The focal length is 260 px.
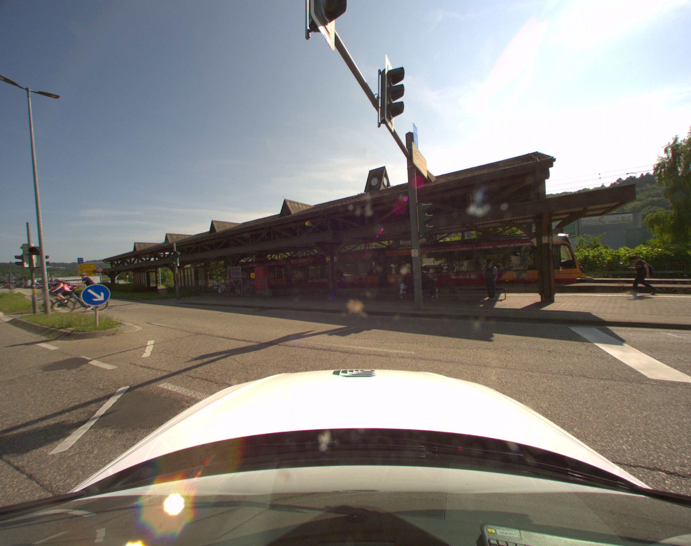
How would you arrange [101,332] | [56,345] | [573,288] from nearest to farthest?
[56,345] → [101,332] → [573,288]

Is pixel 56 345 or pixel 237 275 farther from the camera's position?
pixel 237 275

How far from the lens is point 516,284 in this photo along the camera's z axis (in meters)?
16.1

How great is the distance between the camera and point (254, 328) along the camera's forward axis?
24.7 ft

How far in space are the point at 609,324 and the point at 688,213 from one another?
27396 millimetres

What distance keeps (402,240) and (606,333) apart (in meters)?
8.03

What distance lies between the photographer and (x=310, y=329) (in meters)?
7.18

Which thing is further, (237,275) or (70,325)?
(237,275)

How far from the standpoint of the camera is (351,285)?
2366cm

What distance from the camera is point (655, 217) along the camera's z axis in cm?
2309

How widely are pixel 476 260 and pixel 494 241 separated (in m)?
1.67

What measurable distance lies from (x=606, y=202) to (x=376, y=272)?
620 inches

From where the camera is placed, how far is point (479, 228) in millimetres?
11989

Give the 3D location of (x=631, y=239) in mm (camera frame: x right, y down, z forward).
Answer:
(40769, -4617, 37448)

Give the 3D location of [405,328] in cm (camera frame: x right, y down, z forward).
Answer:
(144, 147, 680)

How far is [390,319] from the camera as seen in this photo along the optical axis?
813cm

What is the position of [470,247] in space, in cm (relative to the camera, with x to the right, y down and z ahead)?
(840, -166, 1814)

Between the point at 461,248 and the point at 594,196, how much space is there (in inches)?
425

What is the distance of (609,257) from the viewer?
18.9m

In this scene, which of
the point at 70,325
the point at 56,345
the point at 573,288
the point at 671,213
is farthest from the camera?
the point at 671,213

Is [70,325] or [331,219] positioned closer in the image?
[70,325]

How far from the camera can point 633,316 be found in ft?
22.4

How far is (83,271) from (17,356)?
157 feet
